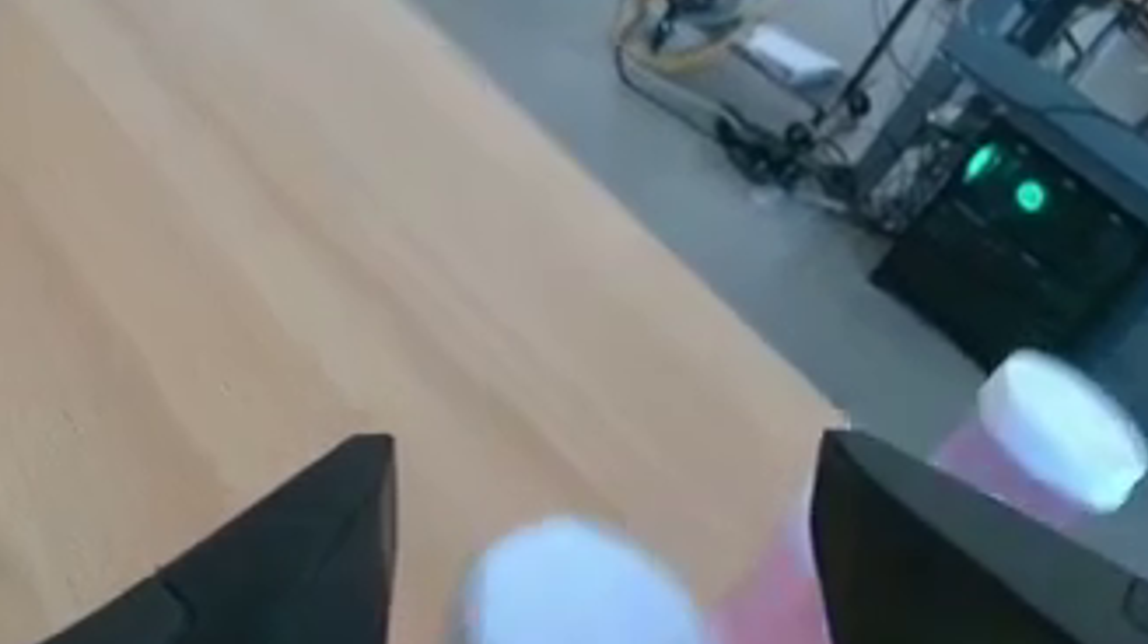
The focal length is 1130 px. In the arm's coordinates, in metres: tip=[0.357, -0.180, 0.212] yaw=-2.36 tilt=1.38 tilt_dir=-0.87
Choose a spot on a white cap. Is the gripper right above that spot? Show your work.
White cap: pixel (1051, 411)
Where the gripper would land: (556, 571)
Offset right in the image ≈ 0.086 m
Offset up in the image ≈ 0.060 m
Image right, in the arm's axes = (cos(yaw), sin(yaw)) = (cos(-2.36), sin(-2.36)) = (-0.710, -0.704)
Image up, in the arm's axes = (-sin(yaw), cos(yaw)) = (0.704, -0.710)
Move = offset right * image right + offset up * image up = 0.086 * (-0.710, -0.704) + 0.060 * (0.704, -0.710) = (-0.019, -0.103) m
Target = tip + move = (0.357, -0.180) + (-0.019, -0.103) = (0.338, -0.283) m
Distance to move = sqrt((-0.019)^2 + (-0.103)^2) = 0.105 m
Lined up (within 0.02 m)? 0.105 >= 0.02, so no
